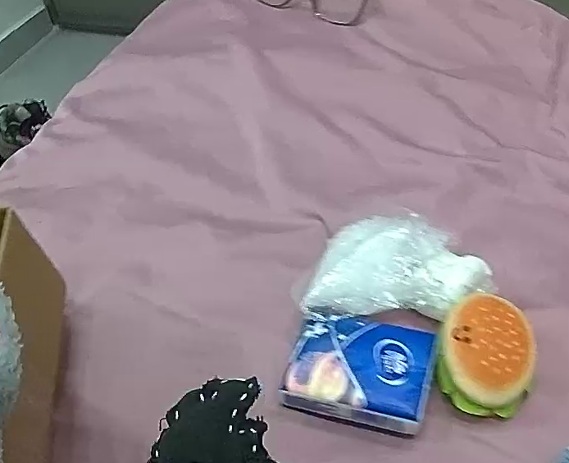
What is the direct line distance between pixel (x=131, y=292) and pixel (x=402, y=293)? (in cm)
About 16.5 cm
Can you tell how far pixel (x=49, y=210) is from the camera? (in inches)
About 16.8 in
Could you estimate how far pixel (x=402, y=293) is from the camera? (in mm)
About 327 mm
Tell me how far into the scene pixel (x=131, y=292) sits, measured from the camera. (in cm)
About 37.3 cm
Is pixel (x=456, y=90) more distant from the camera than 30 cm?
Yes
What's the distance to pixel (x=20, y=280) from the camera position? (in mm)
About 292 mm
